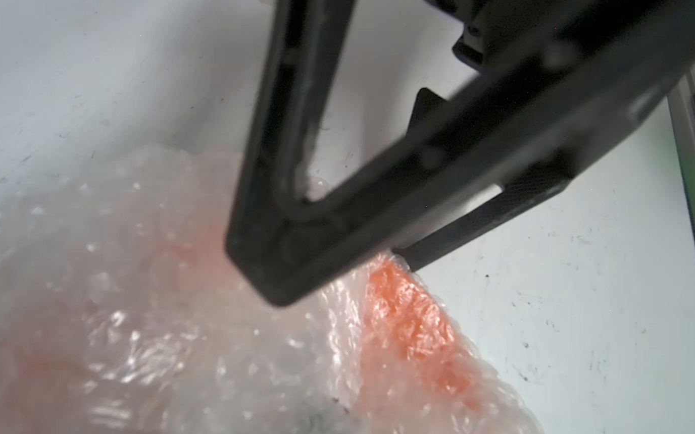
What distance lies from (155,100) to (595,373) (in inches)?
9.27

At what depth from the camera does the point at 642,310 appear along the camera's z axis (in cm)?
18.1

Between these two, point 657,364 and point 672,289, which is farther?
point 672,289

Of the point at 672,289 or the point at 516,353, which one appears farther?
the point at 672,289

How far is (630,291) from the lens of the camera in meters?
0.18

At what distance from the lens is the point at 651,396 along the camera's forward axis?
15.7cm

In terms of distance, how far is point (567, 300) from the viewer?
171 millimetres

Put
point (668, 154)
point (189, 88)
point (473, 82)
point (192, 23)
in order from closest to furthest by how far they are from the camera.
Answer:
1. point (473, 82)
2. point (189, 88)
3. point (192, 23)
4. point (668, 154)

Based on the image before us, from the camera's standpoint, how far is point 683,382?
16.6 cm

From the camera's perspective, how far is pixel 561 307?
0.17m

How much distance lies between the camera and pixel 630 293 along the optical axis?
185 mm

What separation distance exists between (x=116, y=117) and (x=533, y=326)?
0.691 ft

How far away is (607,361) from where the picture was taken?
160 mm

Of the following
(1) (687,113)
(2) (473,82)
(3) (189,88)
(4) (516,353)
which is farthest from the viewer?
(1) (687,113)

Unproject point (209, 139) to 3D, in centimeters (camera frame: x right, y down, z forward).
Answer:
(-6.7, -3.5, 15.9)

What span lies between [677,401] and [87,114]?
29.2 centimetres

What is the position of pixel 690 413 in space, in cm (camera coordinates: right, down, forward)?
(15.2, 8.2, 15.9)

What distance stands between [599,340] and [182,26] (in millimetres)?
266

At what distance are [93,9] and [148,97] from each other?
70mm

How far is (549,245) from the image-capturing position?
7.29 inches

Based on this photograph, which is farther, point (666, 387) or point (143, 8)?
point (143, 8)

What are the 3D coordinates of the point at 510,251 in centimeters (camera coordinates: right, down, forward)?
(8.1, 1.6, 17.6)

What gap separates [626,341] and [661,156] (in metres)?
0.16
